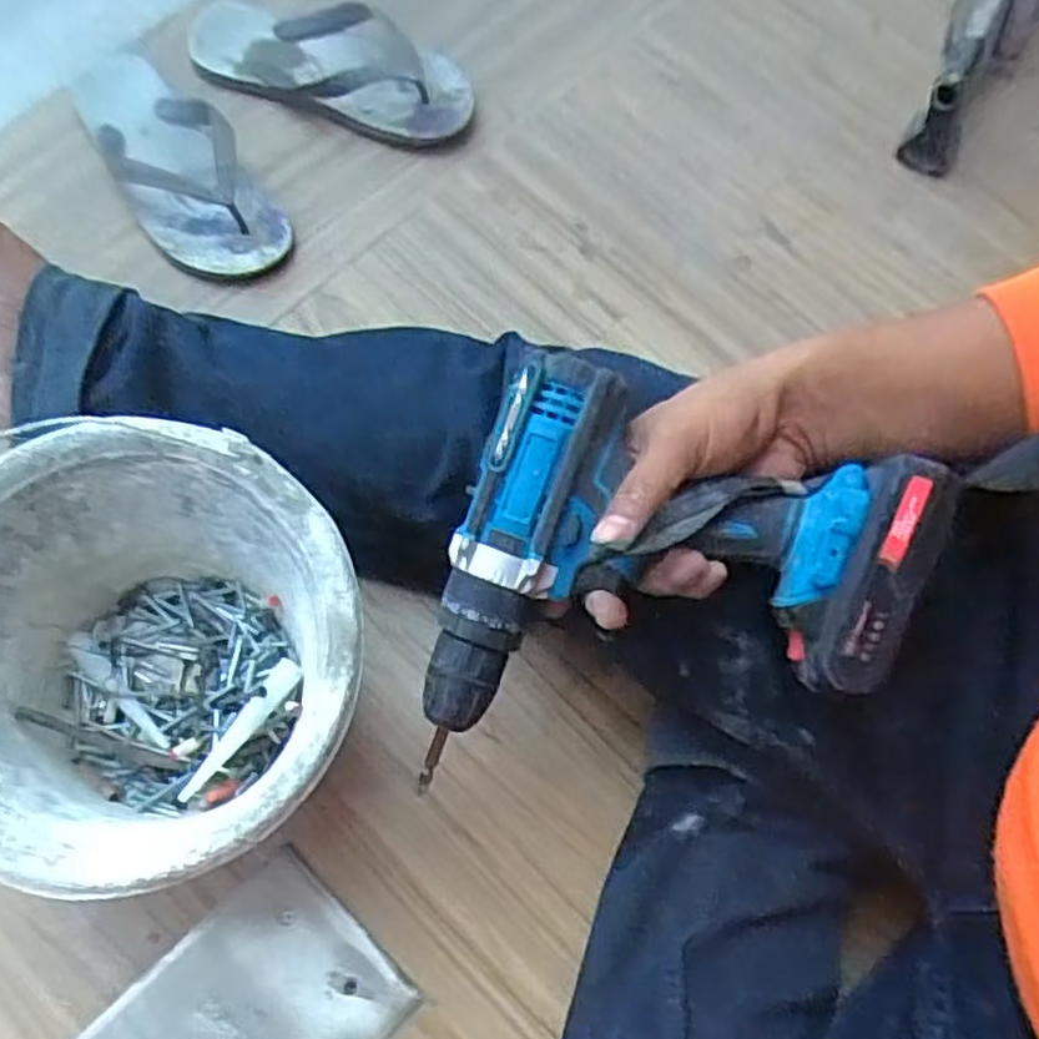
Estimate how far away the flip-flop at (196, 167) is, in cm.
70.4
